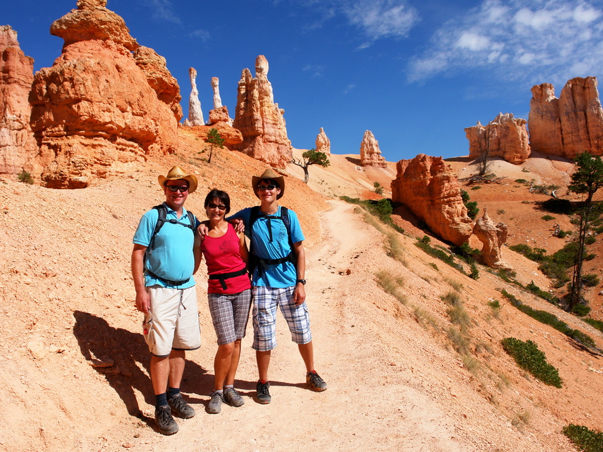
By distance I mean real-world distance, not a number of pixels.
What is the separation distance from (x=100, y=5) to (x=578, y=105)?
61462 millimetres

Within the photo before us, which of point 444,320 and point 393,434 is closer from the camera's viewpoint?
point 393,434

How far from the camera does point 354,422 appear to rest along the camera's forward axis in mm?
3755

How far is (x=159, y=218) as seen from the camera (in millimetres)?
3653

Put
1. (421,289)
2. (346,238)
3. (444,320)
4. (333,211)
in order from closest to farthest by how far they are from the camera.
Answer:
(444,320), (421,289), (346,238), (333,211)

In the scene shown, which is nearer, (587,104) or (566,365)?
(566,365)

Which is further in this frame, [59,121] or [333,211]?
[333,211]

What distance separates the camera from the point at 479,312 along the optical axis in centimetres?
1149

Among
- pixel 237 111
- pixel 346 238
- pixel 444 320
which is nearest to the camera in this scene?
pixel 444 320

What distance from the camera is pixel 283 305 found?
13.7 feet

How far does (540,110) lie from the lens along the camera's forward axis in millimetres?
57245

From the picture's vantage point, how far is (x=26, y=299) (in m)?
4.26

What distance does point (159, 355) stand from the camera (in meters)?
3.57

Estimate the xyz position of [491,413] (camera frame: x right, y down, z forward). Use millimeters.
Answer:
(2204, 2182, 4456)

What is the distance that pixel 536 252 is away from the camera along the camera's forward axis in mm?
29517

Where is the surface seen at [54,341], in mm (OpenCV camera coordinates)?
(-2612, 1227, 3979)

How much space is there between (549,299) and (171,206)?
77.4 ft

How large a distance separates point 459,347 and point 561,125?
60.7 metres

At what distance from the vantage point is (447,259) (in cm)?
1995

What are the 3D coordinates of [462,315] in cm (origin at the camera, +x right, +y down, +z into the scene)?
(417, 232, 991)

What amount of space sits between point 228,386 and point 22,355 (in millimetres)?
2051

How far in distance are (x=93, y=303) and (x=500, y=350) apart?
9.25 m

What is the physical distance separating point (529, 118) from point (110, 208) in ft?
217
